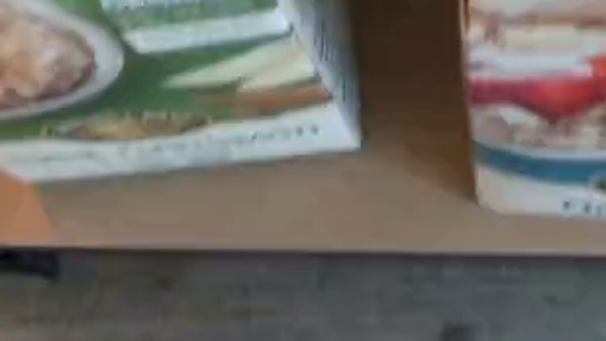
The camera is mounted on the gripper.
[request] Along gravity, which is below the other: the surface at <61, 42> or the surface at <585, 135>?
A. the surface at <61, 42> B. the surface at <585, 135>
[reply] B.
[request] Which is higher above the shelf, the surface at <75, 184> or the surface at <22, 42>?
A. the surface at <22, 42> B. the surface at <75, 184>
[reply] A.
